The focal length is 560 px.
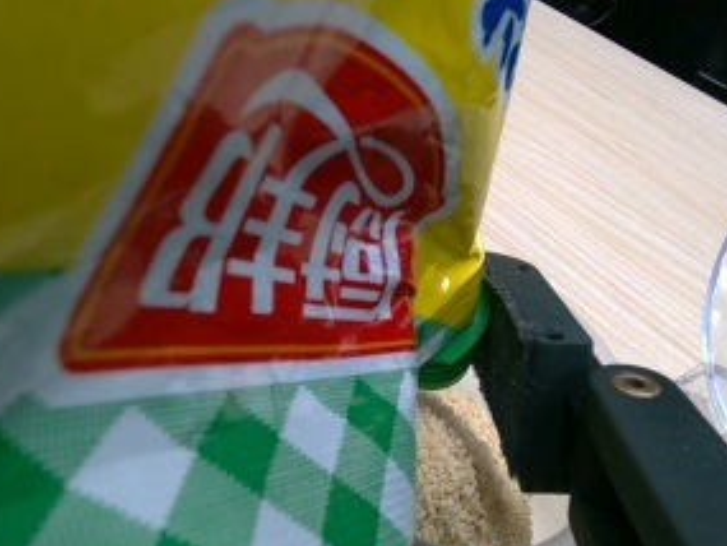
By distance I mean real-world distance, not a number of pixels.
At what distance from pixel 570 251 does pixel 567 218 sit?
28 mm

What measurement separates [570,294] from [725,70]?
1889 mm

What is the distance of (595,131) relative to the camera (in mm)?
386

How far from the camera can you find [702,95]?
0.468 meters

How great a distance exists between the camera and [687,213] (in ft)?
1.106

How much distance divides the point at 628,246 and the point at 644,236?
0.017m

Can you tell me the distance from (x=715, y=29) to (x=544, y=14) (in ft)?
4.270

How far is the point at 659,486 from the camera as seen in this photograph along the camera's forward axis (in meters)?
0.052

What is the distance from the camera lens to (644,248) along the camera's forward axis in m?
0.305

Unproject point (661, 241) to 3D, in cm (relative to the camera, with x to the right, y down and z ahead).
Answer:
(17.1, -1.8, 31.2)

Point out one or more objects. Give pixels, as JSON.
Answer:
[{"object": "jar", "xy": [470, 480]}]

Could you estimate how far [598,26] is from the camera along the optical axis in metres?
1.850

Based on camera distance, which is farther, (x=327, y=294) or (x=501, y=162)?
(x=501, y=162)

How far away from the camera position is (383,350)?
2.48 inches

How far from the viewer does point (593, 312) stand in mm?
263

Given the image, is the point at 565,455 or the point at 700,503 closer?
the point at 700,503

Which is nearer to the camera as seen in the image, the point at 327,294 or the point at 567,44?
the point at 327,294

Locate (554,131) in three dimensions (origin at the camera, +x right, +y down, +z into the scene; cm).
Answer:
(13.2, -9.7, 37.5)
